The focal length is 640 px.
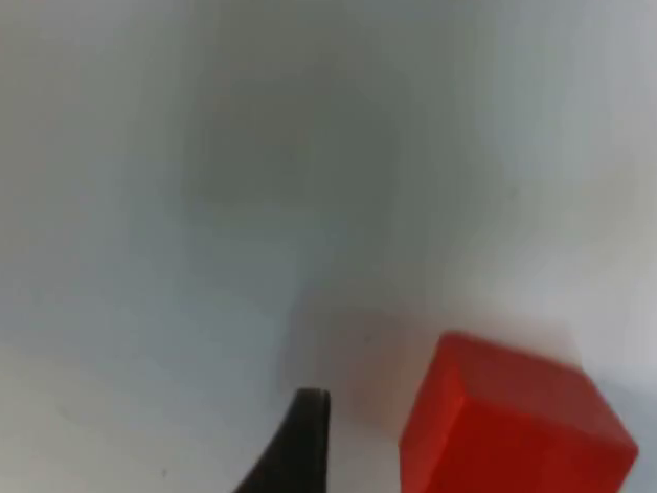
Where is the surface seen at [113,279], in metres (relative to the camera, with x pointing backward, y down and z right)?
(-0.227, 0.012, -0.076)

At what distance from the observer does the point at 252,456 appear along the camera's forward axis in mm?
236

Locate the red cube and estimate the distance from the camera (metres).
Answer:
(514, 423), 0.165 metres

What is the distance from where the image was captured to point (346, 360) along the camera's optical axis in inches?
8.79

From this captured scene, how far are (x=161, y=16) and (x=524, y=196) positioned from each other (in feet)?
0.42

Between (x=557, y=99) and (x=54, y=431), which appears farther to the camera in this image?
(x=54, y=431)

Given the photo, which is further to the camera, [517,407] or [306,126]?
[306,126]

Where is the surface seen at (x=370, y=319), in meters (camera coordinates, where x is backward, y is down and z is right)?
(-0.219, 0.025, 0.015)

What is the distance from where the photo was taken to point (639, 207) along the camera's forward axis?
20.0cm

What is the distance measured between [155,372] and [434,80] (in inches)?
5.55

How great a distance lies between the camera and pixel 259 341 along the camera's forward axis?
0.740 feet

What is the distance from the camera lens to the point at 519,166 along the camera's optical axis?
0.662ft

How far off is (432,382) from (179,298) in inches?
3.63

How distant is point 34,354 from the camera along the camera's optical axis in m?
0.24

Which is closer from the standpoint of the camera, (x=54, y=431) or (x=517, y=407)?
(x=517, y=407)

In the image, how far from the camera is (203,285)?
0.731 feet

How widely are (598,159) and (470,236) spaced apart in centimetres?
4.5

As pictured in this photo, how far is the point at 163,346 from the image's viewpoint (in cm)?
23.0
